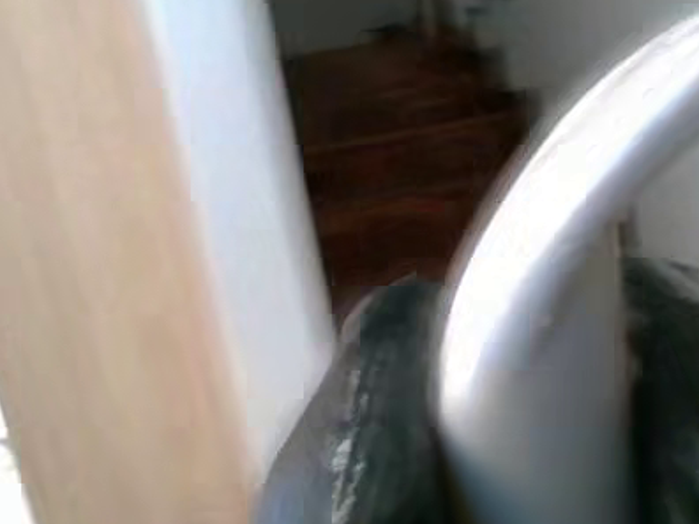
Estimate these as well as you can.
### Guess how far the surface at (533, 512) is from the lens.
Roughly 0.060 m

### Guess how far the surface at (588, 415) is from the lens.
Roughly 0.058 m

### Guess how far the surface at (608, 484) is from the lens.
Roughly 0.059 m

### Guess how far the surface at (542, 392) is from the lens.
Roughly 0.057 m

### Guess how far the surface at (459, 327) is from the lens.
Roughly 0.061 m

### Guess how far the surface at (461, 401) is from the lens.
Roughly 0.060 m

